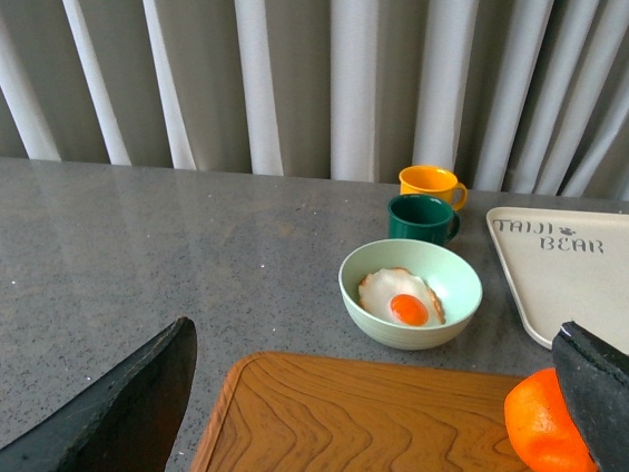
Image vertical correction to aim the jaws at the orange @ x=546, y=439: down
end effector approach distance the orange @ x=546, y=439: 9.7 cm
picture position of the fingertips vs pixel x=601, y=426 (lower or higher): higher
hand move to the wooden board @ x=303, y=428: 2.9 cm to the left, 21.3 cm down and 13.6 cm forward
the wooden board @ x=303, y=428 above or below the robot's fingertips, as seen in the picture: below
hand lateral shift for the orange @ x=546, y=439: 12.4 cm to the right
